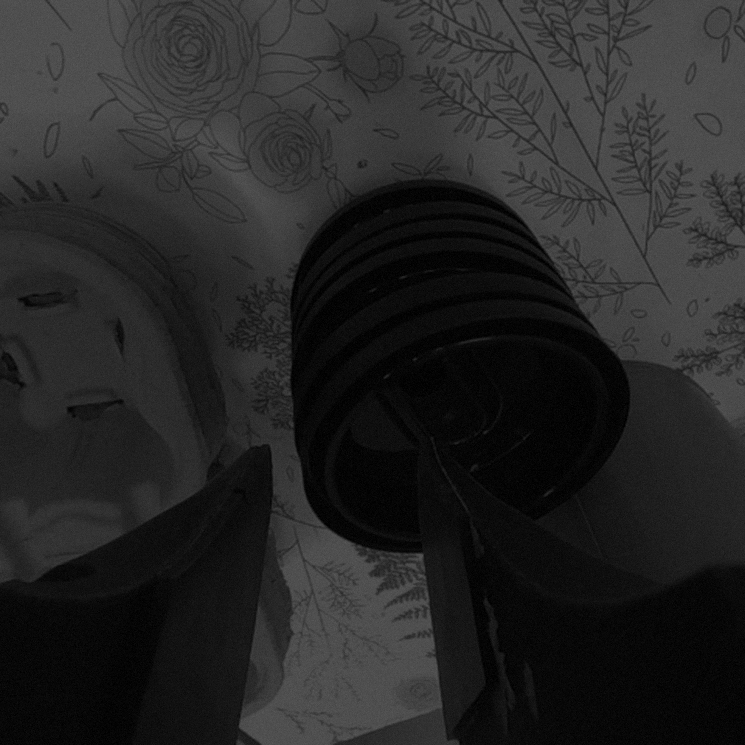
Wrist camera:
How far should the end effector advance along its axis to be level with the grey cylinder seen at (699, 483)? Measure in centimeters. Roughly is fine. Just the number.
2
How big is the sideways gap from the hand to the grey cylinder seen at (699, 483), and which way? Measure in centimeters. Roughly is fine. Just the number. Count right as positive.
+11
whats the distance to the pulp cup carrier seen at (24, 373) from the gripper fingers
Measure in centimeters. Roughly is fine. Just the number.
14
